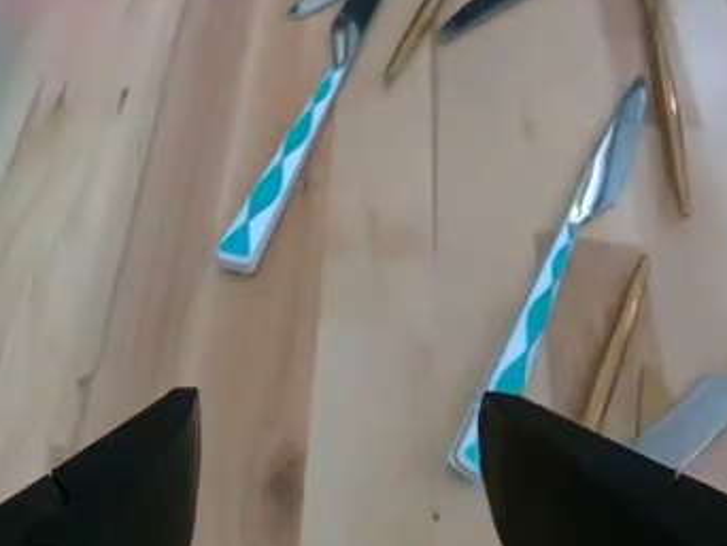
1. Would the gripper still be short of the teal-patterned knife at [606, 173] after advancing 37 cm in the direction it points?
Nope
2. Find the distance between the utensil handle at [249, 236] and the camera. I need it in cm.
25.5 cm
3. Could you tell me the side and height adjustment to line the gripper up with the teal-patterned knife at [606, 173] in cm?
13.4 cm to the right / 0.5 cm up
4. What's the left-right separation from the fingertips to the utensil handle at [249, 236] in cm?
2.1 cm to the left
